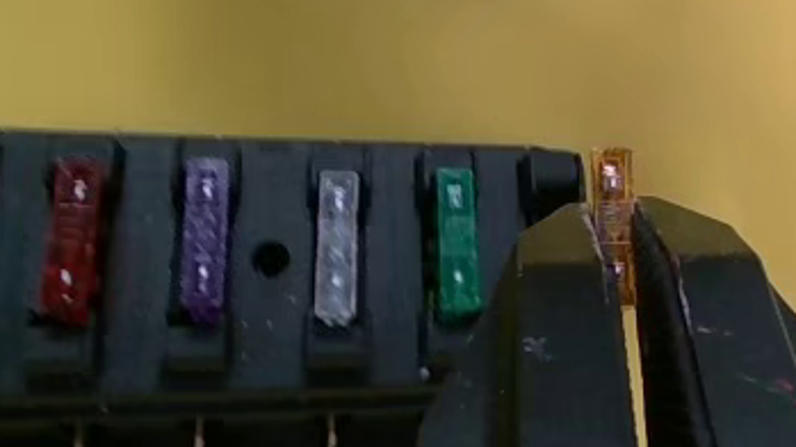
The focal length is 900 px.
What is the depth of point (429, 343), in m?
0.120
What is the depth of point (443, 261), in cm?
12.2
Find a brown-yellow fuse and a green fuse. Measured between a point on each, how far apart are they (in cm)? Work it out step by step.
Brown-yellow fuse: pixel (612, 185), depth ≈ 11.3 cm
Green fuse: pixel (459, 295), depth ≈ 12.1 cm
Difference across the image ≈ 2.5 cm
Depth difference = 12.1 - 11.3 = 0.8 cm
Total distance = √(difference across the image² + depth difference²) = √(2.5² + 0.8²) = 2.6 cm
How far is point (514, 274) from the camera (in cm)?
7.9
